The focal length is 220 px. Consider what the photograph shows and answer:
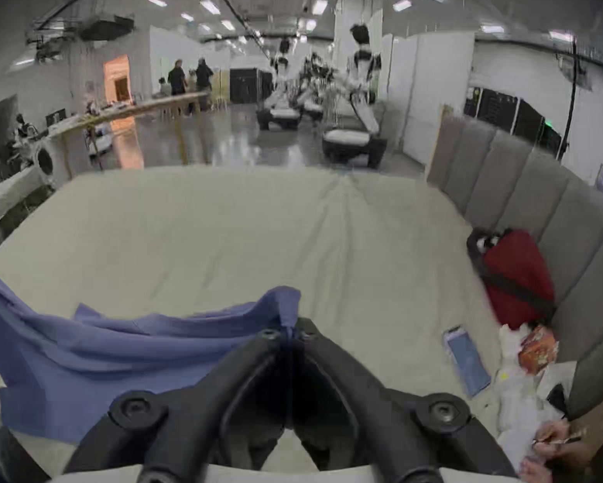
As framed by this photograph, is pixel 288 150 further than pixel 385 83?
No

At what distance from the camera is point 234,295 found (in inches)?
15.64

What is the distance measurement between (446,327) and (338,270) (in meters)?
0.262

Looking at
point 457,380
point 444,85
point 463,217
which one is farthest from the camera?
point 444,85

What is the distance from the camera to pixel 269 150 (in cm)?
255.9

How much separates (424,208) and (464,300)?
15.79 inches

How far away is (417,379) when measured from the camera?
0.288 meters

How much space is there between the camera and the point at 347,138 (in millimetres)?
2059

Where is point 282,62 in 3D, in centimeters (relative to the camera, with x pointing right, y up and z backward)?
(-26.5, 267.8, -257.6)

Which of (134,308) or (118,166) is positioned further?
(118,166)

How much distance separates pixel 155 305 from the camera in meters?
0.349

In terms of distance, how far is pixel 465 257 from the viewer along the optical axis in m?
0.518

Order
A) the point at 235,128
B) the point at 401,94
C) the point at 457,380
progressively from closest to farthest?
the point at 457,380 → the point at 401,94 → the point at 235,128

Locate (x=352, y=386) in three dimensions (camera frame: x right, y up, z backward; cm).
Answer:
(1.8, -5.0, -6.4)

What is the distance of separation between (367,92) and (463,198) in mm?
1834

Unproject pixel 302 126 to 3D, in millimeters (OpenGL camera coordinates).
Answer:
(32, 2129, -3715)

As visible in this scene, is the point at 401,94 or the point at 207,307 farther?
the point at 401,94

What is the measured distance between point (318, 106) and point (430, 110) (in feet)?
8.660

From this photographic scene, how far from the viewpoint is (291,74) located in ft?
9.020

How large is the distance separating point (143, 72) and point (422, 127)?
23.360 ft

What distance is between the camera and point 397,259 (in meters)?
0.503

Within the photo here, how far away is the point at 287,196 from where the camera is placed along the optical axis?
2.320 ft

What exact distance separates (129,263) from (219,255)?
0.230 metres
